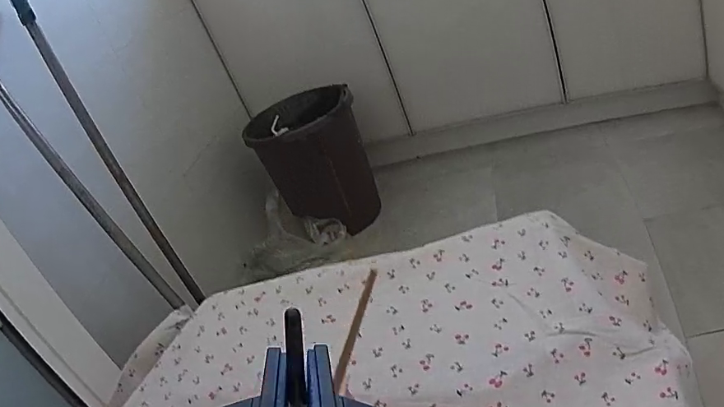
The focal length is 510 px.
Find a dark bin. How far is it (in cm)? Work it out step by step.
Pixel: (317, 163)
Endpoints: (271, 178), (365, 153)
Span in pixels = √((365 − 271)² + (178 − 153)²) = 97 px
True span ≈ 21.3 cm
Depth = focal length × true span ÷ span in pixels = 510 × 21.3 ÷ 97 = 112.0 cm
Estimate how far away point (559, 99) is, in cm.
107.8
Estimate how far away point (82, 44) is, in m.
0.823
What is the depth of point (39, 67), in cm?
72.9
